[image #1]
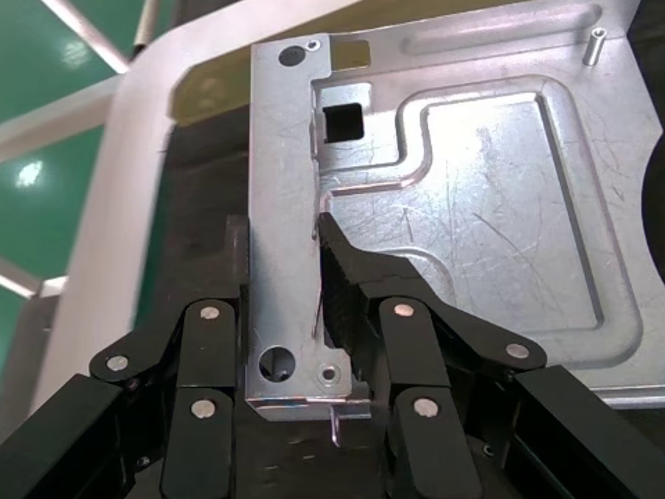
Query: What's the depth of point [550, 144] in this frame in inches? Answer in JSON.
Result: {"result_in": 8.1}
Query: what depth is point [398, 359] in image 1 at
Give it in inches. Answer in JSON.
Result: {"result_in": 4.2}
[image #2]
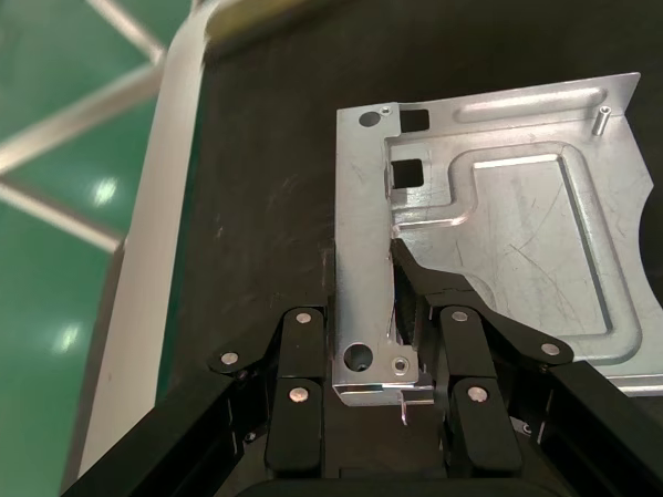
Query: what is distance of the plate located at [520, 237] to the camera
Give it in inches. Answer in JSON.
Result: {"result_in": 7.2}
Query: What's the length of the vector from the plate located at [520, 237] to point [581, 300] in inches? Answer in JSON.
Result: {"result_in": 1.3}
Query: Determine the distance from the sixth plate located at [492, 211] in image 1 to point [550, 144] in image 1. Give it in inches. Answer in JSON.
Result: {"result_in": 1.2}
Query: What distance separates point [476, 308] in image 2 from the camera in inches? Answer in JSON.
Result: {"result_in": 4.9}
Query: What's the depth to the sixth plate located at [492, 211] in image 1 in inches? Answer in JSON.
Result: {"result_in": 7.7}
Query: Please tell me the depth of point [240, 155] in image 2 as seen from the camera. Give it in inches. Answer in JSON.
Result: {"result_in": 12.0}
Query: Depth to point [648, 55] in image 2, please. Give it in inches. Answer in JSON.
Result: {"result_in": 8.4}
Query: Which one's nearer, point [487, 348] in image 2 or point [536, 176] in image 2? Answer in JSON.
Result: {"result": "point [487, 348] in image 2"}
